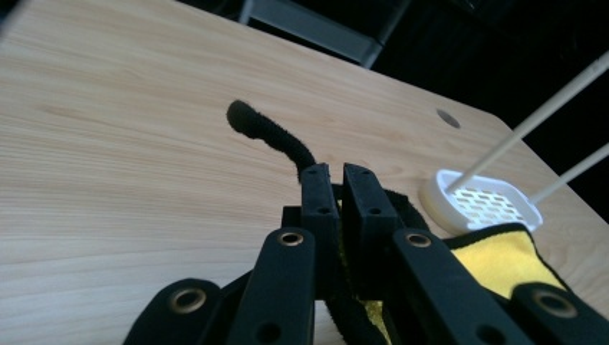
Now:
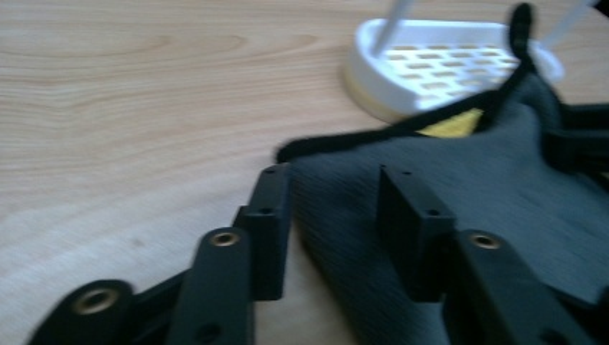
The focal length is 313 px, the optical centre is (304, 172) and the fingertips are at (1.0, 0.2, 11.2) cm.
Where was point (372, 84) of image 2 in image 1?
[444, 208]
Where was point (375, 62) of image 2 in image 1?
[447, 196]
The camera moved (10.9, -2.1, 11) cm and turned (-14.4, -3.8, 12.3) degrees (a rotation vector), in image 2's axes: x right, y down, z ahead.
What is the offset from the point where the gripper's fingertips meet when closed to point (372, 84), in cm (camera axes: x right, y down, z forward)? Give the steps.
In image 1: (444, 208)
Lens distortion: small
Without the rotation = (444, 208) rotated by (14.4, 3.8, -12.3) degrees = (468, 95)
Parallax in x = 468 − 372 = 96 px
Pixels from centre = 468 − 304 = 164 px
Depth = (focal length × move right − pixels from centre × move ahead) ÷ parallax = (313 × 10.9 − 164 × 11) ÷ 96 = (3411.7 − 1804) ÷ 96 = 1607.7 ÷ 96 = 16.7 cm
Right of the camera = (x − centre x) × depth ÷ focal length = (372 − 304) × 16.7 ÷ 313 = 3.6 cm
Down from the camera = (y − centre y) × depth ÷ focal length = (84 − 172) × 16.7 ÷ 313 = -4.7 cm
From the fingertips = (right, down, depth) − fingertips = (3.6, -4.7, 16.7) − (1.0, 0.2, 11.2) = (2.6, -4.9, 5.5) cm
Is that point where the fingertips would close? no
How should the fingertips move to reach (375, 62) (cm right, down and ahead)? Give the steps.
In image 1: (447, 196)
Lens distortion: small
Without the rotation = (447, 196) rotated by (14.4, 3.8, -12.3) degrees = (470, 81)
Parallax in x = 470 − 375 = 95 px
Pixels from centre = 470 − 304 = 166 px
Depth = (focal length × move right − pixels from centre × move ahead) ÷ parallax = (313 × 10.9 − 166 × 11) ÷ 95 = (3411.7 − 1826) ÷ 95 = 1585.7 ÷ 95 = 16.7 cm
Right of the camera = (x − centre x) × depth ÷ focal length = (375 − 304) × 16.7 ÷ 313 = 3.8 cm
Down from the camera = (y − centre y) × depth ÷ focal length = (62 − 172) × 16.7 ÷ 313 = -5.9 cm
From the fingertips = (right, down, depth) − fingertips = (3.8, -5.9, 16.7) − (1.0, 0.2, 11.2) = (2.8, -6.1, 5.5) cm
Is that point where the fingertips would close? no
